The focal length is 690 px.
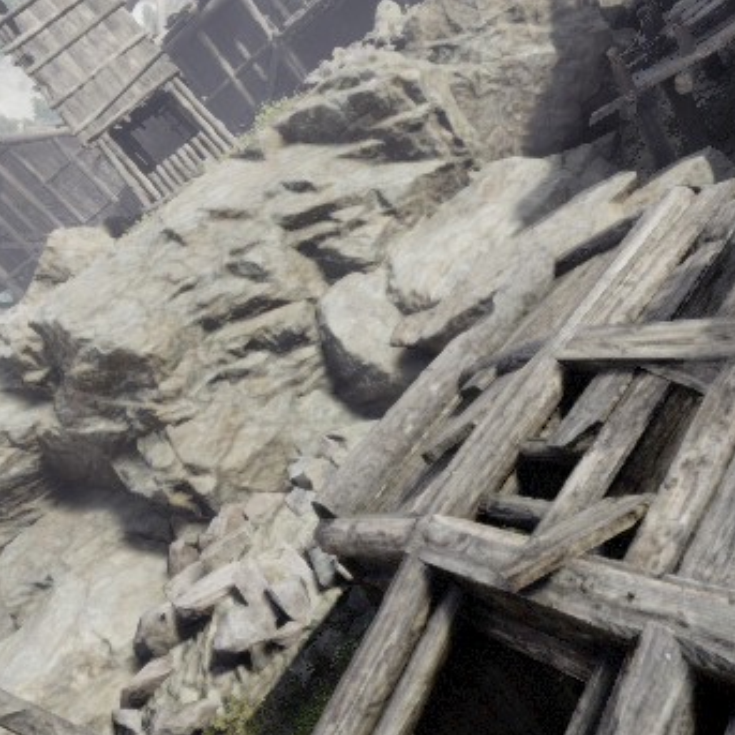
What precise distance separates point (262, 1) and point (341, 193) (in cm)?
1654

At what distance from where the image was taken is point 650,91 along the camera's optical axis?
37.6 ft

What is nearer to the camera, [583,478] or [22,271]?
[583,478]

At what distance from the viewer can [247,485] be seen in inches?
565

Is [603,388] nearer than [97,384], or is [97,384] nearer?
[603,388]

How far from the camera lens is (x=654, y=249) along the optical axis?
6.47m

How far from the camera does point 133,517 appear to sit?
16.4 meters

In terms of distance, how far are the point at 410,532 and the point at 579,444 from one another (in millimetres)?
1498

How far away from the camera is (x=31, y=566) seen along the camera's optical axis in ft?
55.1

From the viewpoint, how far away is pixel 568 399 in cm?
598

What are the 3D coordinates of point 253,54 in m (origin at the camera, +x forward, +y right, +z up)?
(27.12, -4.23, 12.04)

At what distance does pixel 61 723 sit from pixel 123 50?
1862cm

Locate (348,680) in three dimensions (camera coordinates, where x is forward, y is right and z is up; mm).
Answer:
(4851, -117, -2207)

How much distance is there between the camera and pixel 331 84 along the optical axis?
17577 millimetres

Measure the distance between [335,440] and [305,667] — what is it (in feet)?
14.5

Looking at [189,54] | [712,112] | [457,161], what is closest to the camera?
[712,112]

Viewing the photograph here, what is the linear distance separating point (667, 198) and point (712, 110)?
35.5 feet

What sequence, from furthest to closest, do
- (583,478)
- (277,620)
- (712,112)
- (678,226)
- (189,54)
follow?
(189,54) > (712,112) > (277,620) > (678,226) > (583,478)

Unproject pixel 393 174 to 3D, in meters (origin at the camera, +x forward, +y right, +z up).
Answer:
(16.79, 0.69, 4.70)

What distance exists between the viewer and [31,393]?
1695 centimetres

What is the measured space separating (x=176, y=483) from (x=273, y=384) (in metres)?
2.81

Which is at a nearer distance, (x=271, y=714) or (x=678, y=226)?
(x=678, y=226)

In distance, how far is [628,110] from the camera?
1142 centimetres
